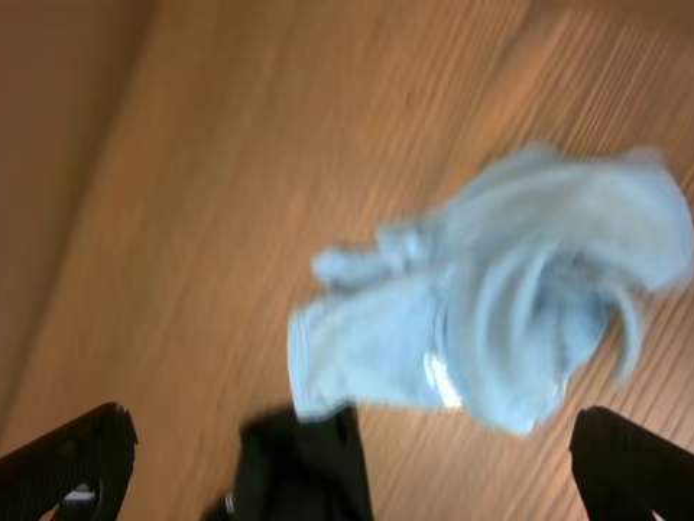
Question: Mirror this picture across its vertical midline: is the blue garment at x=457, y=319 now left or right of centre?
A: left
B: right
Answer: A

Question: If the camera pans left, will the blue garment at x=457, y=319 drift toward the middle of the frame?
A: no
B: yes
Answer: A

